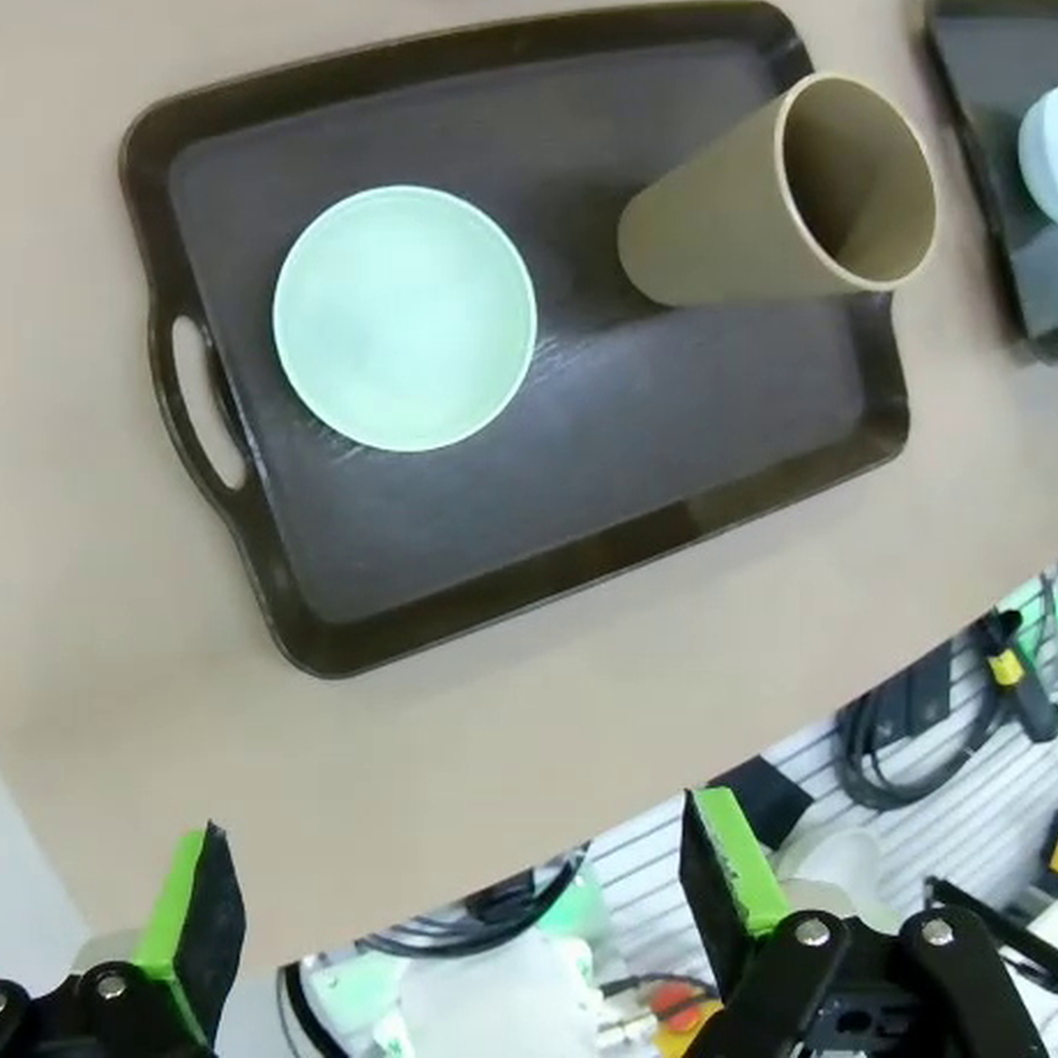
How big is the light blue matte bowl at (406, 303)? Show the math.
True size ~ 12.7 cm
Edges: (405, 187), (405, 450)
Apparent size = 450 - 187 = 263 px
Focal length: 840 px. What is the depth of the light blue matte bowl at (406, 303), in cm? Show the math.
Distance = focal length * true size / apparent size = 840 * 12.7 / 263 = 40.6 cm
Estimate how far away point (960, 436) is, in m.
0.540
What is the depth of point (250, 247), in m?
0.378
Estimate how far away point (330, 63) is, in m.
0.364
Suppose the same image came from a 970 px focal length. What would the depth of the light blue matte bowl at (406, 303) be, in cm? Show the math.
Distance = focal length * true size / apparent size = 970 * 12.7 / 263 = 46.8 cm
